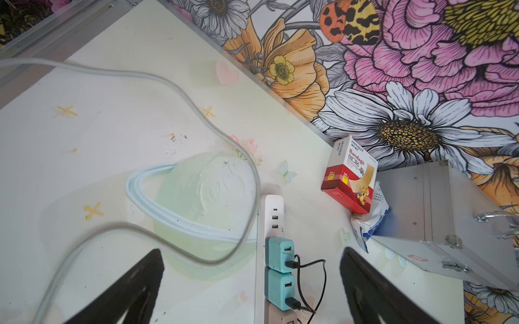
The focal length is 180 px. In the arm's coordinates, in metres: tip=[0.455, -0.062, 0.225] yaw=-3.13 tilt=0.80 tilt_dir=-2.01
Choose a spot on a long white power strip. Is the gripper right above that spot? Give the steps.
Long white power strip: pixel (274, 213)
Going straight down, the gripper lands at: (198, 222)
Offset right in the image ≈ 0.133 m
Offset up in the image ≈ 0.011 m
Image right, in the arm's axes = (cos(yaw), sin(yaw)) = (cos(-3.13), sin(-3.13)) = (-1.000, -0.012)
Image up, in the arm's axes = (-sin(yaw), cos(yaw)) = (0.012, -1.000)
Move = offset right · image right + offset up · image up = 0.133 · (-1.000, -0.012) + 0.011 · (0.012, -1.000) = (-0.133, -0.013) m
Goal = tip + move = (0.455, -0.062) + (-0.133, -0.013) = (0.322, -0.075) m
Distance to move = √((-0.133)² + (-0.013)²) = 0.134 m
Lined up (within 0.02 m)? 0.134 ≥ 0.02, so no
